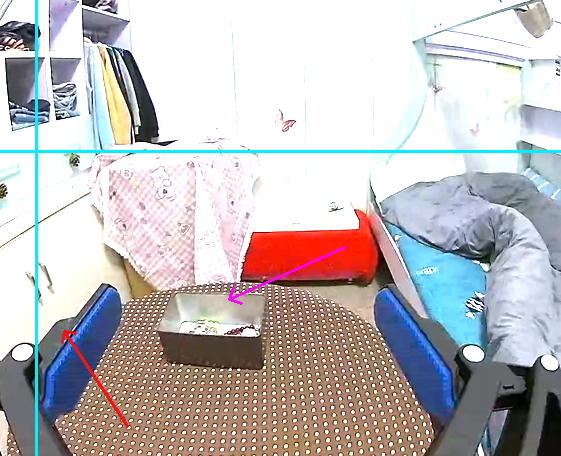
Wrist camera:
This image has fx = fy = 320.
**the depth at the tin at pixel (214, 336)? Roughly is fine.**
0.4 metres

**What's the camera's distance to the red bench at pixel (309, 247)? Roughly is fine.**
1.6 metres

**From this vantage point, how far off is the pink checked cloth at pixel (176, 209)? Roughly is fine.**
1.2 metres

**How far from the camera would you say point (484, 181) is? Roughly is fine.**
1.4 metres

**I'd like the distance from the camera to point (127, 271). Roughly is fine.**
1.3 metres

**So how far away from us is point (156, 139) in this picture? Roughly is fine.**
1.7 metres

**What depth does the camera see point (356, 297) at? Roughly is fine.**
1.6 metres

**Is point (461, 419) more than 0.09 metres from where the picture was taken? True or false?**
false

